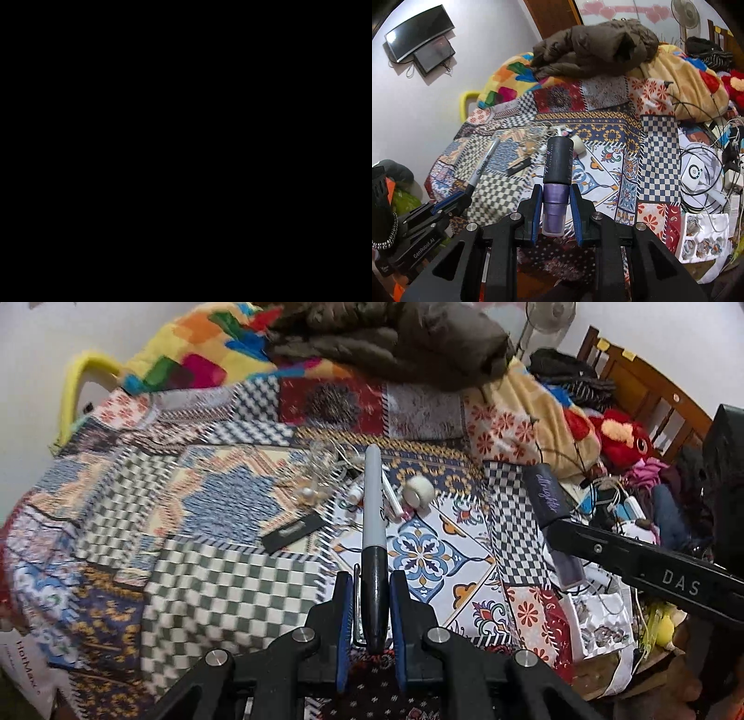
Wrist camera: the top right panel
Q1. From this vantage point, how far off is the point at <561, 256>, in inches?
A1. about 9.5 inches

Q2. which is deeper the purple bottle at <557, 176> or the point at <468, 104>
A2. the point at <468, 104>

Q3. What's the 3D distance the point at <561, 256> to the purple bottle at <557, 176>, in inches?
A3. about 9.1 inches

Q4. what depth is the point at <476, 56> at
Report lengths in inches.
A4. about 47.1 inches

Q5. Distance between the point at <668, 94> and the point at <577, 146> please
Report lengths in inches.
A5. about 10.7 inches

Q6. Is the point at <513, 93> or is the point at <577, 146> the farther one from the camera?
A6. the point at <513, 93>

